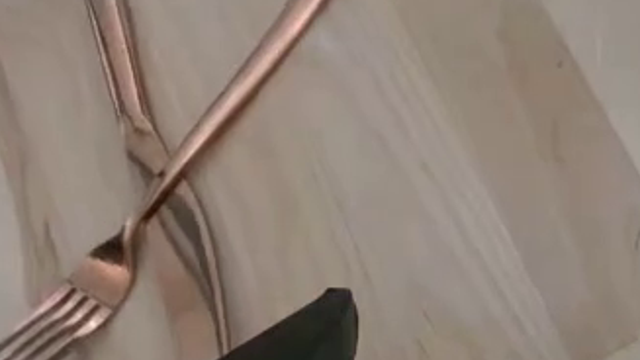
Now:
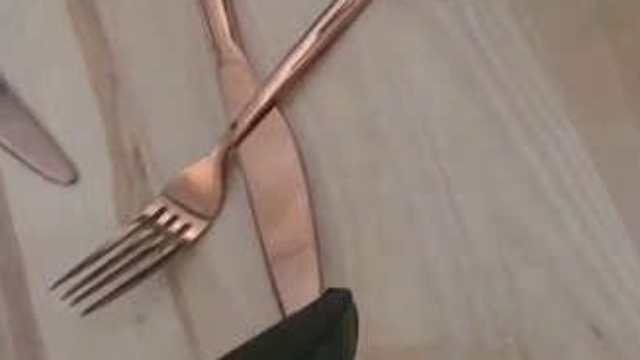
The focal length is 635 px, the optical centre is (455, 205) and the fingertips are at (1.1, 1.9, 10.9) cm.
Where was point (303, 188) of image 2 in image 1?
[213, 262]
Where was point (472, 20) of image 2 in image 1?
[383, 79]
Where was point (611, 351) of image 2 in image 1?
out of view
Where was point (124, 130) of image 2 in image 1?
[34, 210]
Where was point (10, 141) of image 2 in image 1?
out of view
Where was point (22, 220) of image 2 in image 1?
out of view
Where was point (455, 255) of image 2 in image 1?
[367, 328]
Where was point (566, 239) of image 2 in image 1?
[479, 306]
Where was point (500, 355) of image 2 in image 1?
out of view
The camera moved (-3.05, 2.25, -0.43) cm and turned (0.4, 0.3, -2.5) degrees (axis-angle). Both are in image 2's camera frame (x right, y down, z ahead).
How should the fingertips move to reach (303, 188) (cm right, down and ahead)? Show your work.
Same point in image 1: (213, 262)
Lens distortion: small
Corrected for the turn = (213, 262) rotated by (-0.4, -0.3, 2.5) degrees = (207, 256)
Shift in x = 207 - 303 = -96 px
Pixels from centre = 207 - 455 = -248 px
Depth = (focal length · move right - pixels from centre · move ahead) / shift = (635 · (-3.05) - (-248) · (-0.43)) / (-96) = (-1936.75 - 106.64) / (-96) = -2043.39 / (-96) = 21.3 cm
Right of the camera = (x - centre x) · depth / focal length = (303 - 455) · 21.3 / 635 = -5.1 cm
Down from the camera = (y - centre y) · depth / focal length = (188 - 205) · 21.3 / 635 = -0.6 cm
Offset = (right, down, depth) - fingertips = (-5.1, -0.6, 21.3) - (1.1, 1.9, 10.9) = (-6.2, -2.5, 10.4) cm
Would closing now pinch that exact spot? no
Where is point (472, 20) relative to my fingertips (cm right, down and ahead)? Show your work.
Same point in image 1: (383, 79)
Lens distortion: small
Corrected for the turn = (383, 79) rotated by (-0.4, -0.3, 2.5) degrees = (385, 80)
Shift in x = 385 - 472 = -87 px
Pixels from centre = 385 - 455 = -70 px
Depth = (focal length · move right - pixels from centre · move ahead) / shift = (635 · (-3.05) - (-70) · (-0.43)) / (-87) = (-1936.75 - 30.1) / (-87) = -1966.85 / (-87) = 22.6 cm
Right of the camera = (x - centre x) · depth / focal length = (472 - 455) · 22.6 / 635 = 0.6 cm
Down from the camera = (y - centre y) · depth / focal length = (20 - 205) · 22.6 / 635 = -6.6 cm
Offset = (right, down, depth) - fingertips = (0.6, -6.6, 22.6) - (1.1, 1.9, 10.9) = (-0.5, -8.5, 11.7) cm
Would closing now pinch that exact spot? no
